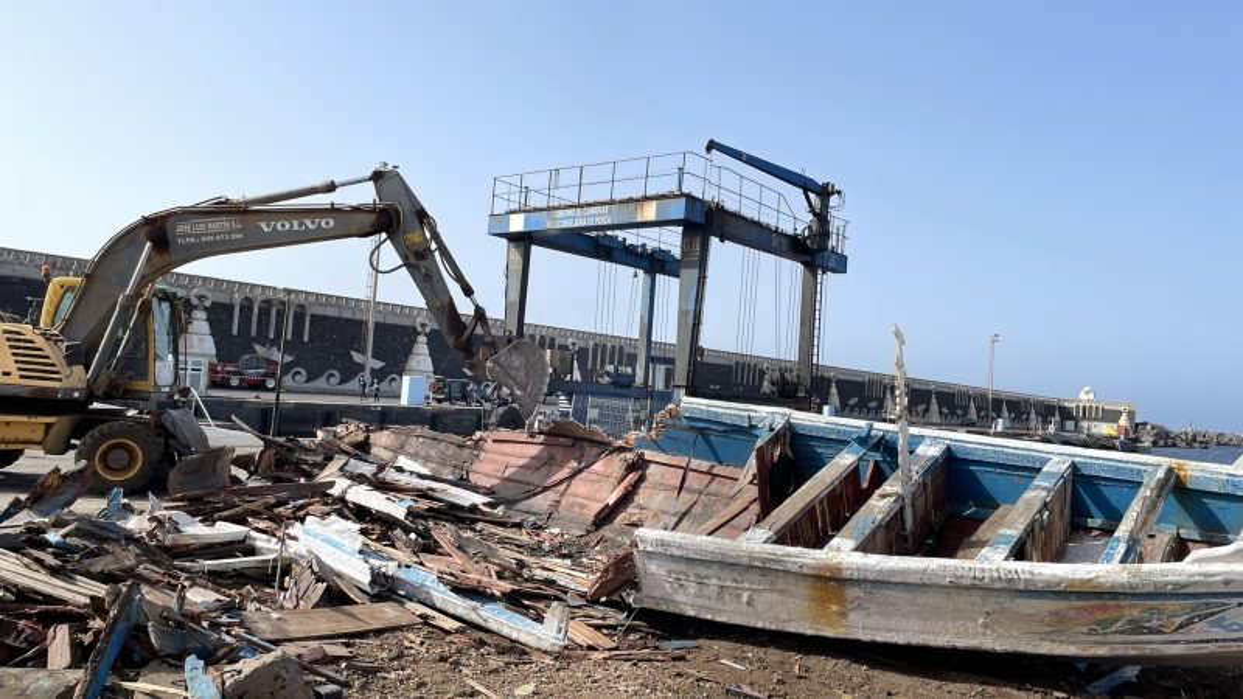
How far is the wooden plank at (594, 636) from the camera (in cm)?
622.3
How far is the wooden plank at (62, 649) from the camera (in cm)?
468.8
